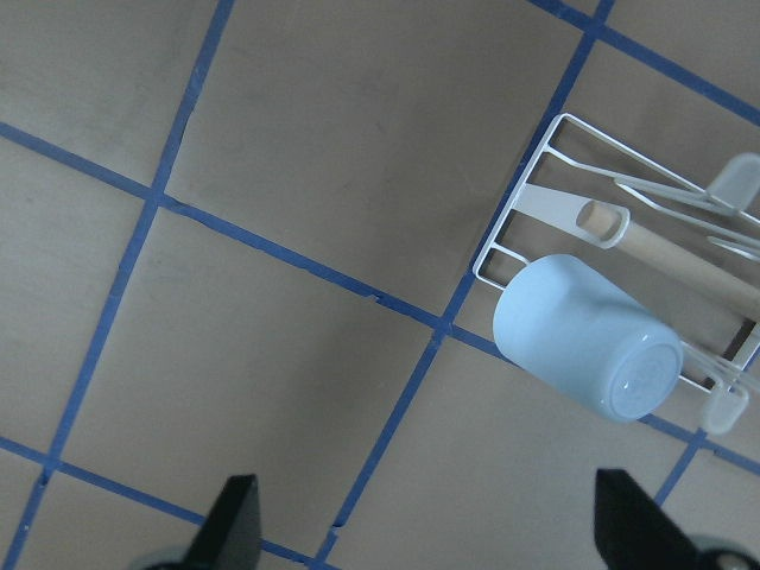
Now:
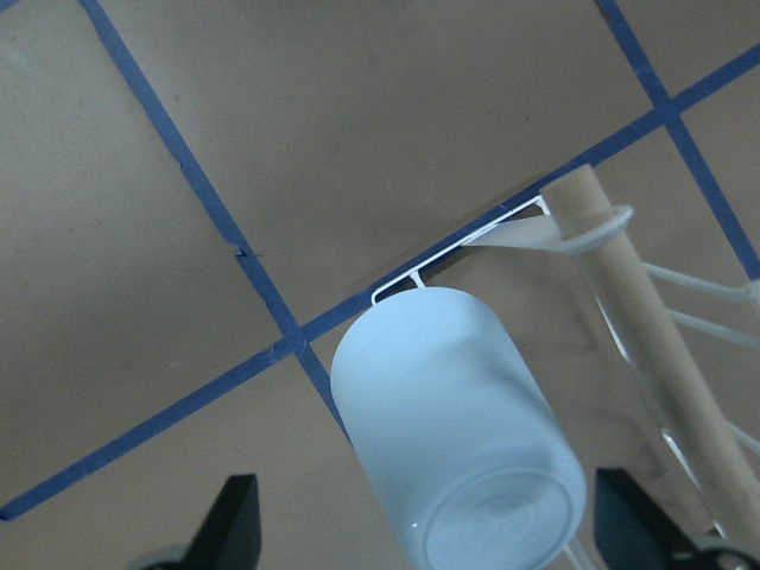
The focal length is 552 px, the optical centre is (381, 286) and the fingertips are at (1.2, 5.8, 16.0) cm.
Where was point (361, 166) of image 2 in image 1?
[417, 198]
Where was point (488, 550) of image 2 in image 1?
[644, 393]
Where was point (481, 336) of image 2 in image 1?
[576, 284]
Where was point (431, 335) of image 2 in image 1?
[549, 301]
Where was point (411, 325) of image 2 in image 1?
[534, 301]
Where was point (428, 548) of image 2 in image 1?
[614, 408]
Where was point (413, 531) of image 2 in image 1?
[603, 404]
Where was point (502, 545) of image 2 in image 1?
[650, 387]
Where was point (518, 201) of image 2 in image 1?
[529, 155]
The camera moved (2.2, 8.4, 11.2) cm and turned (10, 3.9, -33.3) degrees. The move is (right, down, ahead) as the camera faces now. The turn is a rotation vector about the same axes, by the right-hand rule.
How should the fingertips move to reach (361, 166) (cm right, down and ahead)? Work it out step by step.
In image 1: (417, 198)
Lens distortion: small
Corrected for the turn = (417, 198) rotated by (-10, -3.9, 33.3) degrees = (396, 313)
Parallax in y = 313 - 166 = 147 px
Pixels from centre = 313 - 286 = 27 px
Depth = (focal length * move down - pixels from centre * move ahead) / parallax = (552 * 8.4 - 27 * 11.2) / 147 = (4636.8 - 302.4) / 147 = 4334.4 / 147 = 29.5 cm
Right of the camera = (x - centre x) * depth / focal length = (361 - 381) * 29.5 / 552 = -1.1 cm
Down from the camera = (y - centre y) * depth / focal length = (166 - 286) * 29.5 / 552 = -6.4 cm
From the fingertips = (right, down, depth) - fingertips = (-1.1, -6.4, 29.5) - (1.2, 5.8, 16.0) = (-2.3, -12.2, 13.5) cm
Between the fingers? no
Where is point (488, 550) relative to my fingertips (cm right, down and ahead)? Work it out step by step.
In image 1: (644, 393)
Lens distortion: small
Corrected for the turn = (644, 393) rotated by (-10, -3.9, 33.3) degrees = (485, 614)
Parallax in y = 614 - 550 = 64 px
Pixels from centre = 614 - 286 = 328 px
Depth = (focal length * move down - pixels from centre * move ahead) / parallax = (552 * 8.4 - 328 * 11.2) / 64 = (4636.8 - 3673.6) / 64 = 963.2 / 64 = 15.1 cm
Right of the camera = (x - centre x) * depth / focal length = (488 - 381) * 15.1 / 552 = 2.9 cm
Down from the camera = (y - centre y) * depth / focal length = (550 - 286) * 15.1 / 552 = 7.2 cm
From the fingertips = (right, down, depth) - fingertips = (2.9, 7.2, 15.1) - (1.2, 5.8, 16.0) = (1.7, 1.4, -0.9) cm
Between the fingers? maybe
